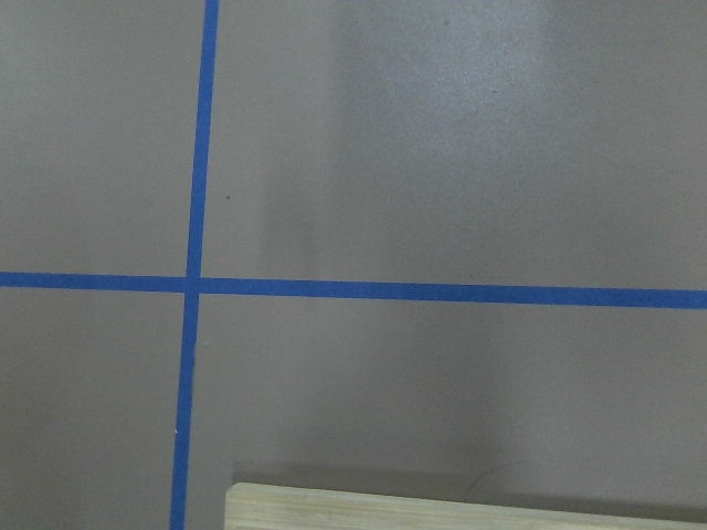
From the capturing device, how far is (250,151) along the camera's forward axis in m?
0.332

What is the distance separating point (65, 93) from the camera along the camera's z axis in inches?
14.18

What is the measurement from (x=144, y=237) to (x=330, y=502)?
20.5 centimetres

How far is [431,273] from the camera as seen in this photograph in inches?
12.01

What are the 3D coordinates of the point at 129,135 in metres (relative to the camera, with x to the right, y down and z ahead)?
(-0.154, -0.088, 0.348)

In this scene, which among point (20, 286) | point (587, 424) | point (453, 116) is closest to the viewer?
point (587, 424)

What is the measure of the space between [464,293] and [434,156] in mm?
85

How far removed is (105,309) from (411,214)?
0.212m

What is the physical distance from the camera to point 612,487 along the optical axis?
0.914 ft

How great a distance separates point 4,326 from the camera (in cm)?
35.3

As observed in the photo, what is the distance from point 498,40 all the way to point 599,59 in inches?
2.33

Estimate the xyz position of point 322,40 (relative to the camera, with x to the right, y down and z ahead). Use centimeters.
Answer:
(-2.1, -14.4, 33.0)

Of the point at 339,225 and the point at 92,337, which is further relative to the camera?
the point at 92,337

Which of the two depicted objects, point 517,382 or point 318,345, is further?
point 318,345

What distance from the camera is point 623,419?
281mm

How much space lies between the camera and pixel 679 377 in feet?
0.910

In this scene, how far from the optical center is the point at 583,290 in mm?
290

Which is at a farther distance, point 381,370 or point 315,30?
point 315,30

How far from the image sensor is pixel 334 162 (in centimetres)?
32.1

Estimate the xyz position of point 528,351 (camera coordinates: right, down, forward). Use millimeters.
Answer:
(99, 51, 292)

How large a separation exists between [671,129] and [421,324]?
0.589 ft

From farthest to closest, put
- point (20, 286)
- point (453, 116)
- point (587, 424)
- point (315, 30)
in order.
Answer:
point (20, 286), point (315, 30), point (453, 116), point (587, 424)

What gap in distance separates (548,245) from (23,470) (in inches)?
14.52
